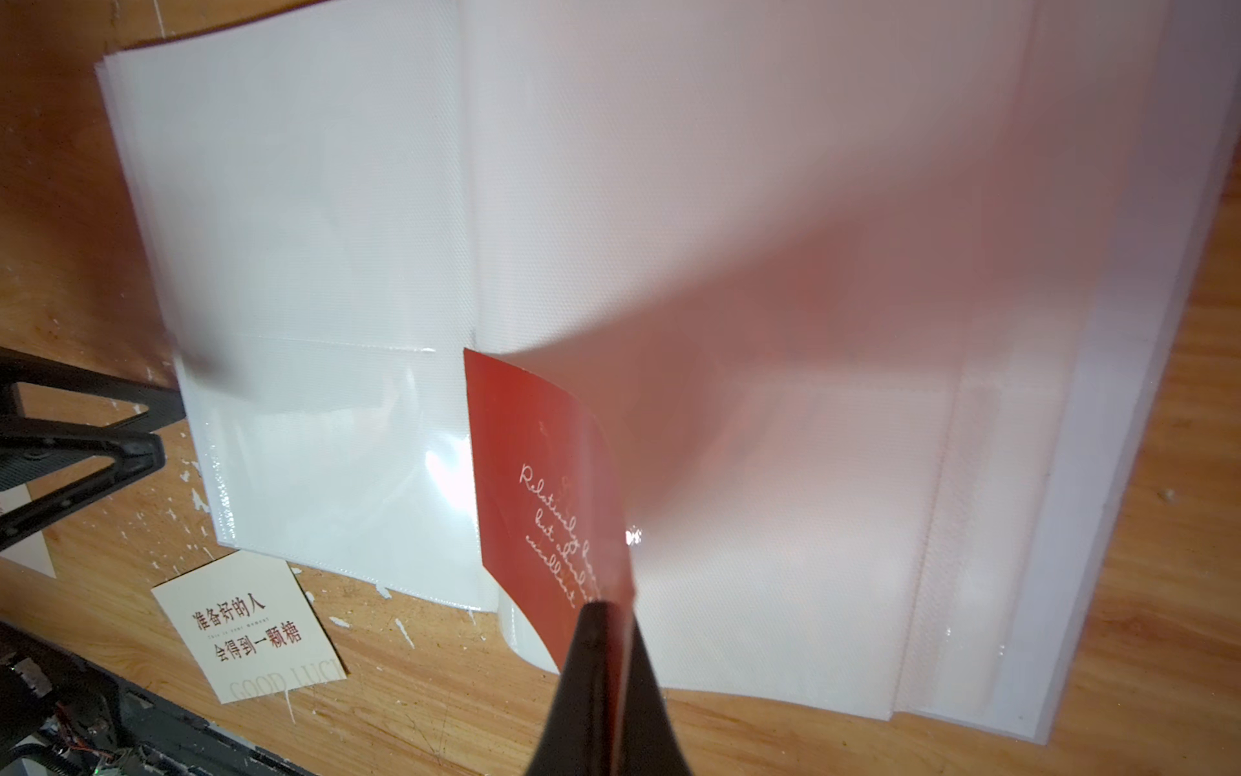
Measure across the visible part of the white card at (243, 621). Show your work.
True span ~ 9.4 cm
Opposite edges: (211, 563), (282, 691)
Span in pixels = sqrt((282 - 211)**2 + (691 - 563)**2) = 146 px
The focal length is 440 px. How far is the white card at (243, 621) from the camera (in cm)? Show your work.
Depth = focal length * true span / span in pixels = 440 * 9.4 / 146 = 28.3 cm
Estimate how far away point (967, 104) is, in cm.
12.3
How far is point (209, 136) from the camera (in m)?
0.191
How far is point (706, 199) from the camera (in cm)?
14.2
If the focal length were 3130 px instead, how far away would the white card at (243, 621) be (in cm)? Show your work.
Depth = focal length * true span / span in pixels = 3130 * 9.4 / 146 = 201.5 cm
